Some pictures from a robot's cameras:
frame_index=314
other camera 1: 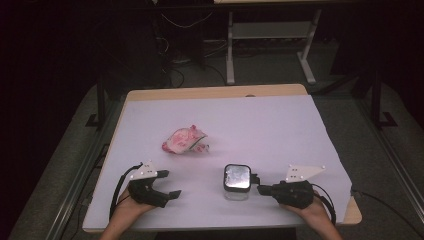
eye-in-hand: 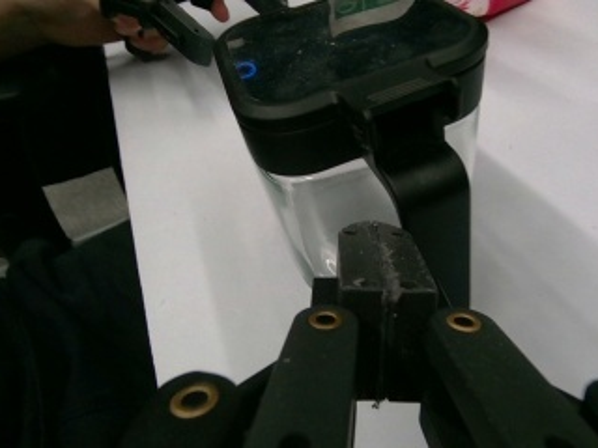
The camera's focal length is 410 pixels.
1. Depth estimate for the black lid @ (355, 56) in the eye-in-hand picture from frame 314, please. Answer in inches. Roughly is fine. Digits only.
4
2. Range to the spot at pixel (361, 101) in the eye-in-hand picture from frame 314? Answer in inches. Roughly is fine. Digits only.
4
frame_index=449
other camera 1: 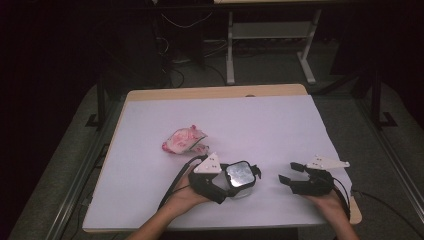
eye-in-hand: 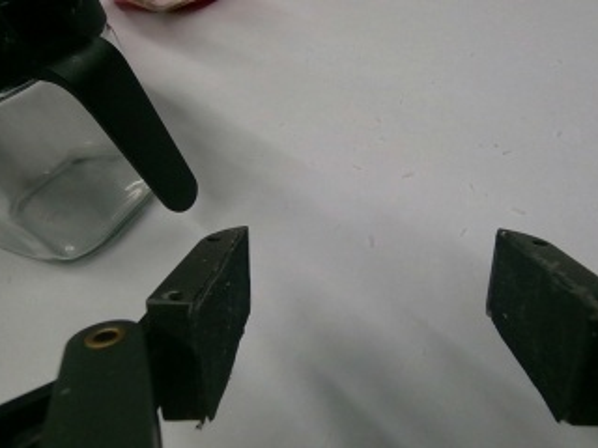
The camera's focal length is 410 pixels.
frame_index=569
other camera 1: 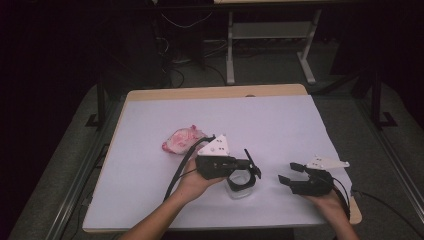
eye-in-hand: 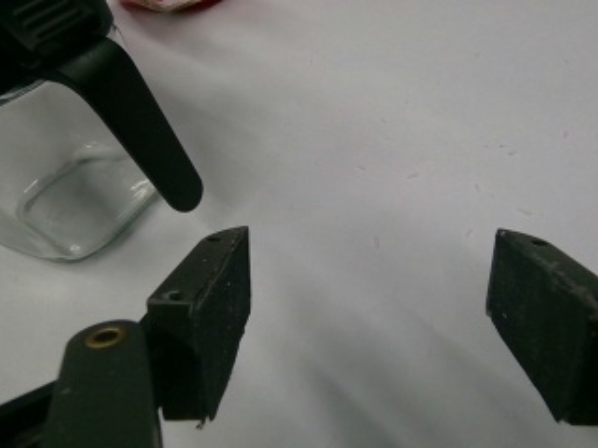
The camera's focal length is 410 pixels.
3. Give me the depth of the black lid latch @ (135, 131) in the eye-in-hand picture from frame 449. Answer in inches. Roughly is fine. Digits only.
5
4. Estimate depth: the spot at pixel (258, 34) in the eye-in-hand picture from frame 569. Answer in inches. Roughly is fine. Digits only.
11
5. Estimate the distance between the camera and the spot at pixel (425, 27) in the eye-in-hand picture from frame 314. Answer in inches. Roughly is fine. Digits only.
5
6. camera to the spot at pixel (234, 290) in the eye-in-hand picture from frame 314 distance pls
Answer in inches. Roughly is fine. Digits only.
7
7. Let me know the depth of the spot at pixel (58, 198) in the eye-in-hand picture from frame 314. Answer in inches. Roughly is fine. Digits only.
63
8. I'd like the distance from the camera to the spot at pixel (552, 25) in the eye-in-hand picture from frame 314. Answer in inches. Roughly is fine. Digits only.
10
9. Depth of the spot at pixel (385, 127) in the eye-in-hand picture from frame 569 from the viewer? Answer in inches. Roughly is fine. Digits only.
7
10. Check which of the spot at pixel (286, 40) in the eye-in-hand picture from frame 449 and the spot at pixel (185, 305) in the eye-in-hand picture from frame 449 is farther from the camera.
spot at pixel (286, 40) in the eye-in-hand picture from frame 449
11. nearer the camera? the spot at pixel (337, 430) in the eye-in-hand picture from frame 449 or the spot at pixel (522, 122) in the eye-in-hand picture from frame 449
spot at pixel (337, 430) in the eye-in-hand picture from frame 449
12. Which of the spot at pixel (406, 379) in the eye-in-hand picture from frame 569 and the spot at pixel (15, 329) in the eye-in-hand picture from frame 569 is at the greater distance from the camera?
spot at pixel (15, 329) in the eye-in-hand picture from frame 569
